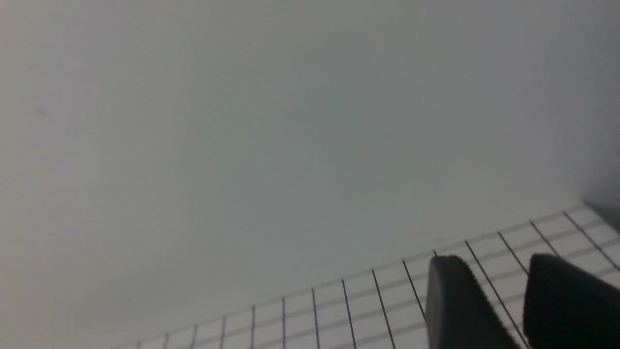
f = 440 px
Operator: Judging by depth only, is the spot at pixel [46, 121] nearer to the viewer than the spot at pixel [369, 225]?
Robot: Yes
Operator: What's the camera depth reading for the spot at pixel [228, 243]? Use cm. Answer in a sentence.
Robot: From the viewpoint of this photo, the spot at pixel [228, 243] is 63.2 centimetres away.
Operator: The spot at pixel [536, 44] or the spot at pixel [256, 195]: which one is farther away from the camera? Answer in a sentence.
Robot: Given the spot at pixel [536, 44] and the spot at pixel [256, 195], the farther one from the lens is the spot at pixel [256, 195].
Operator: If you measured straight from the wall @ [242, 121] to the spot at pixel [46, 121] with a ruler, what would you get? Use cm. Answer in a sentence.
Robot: The distance of the wall @ [242, 121] from the spot at pixel [46, 121] is about 22.6 centimetres.
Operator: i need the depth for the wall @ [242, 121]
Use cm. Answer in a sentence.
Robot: The wall @ [242, 121] appears at a camera distance of 53.1 centimetres.
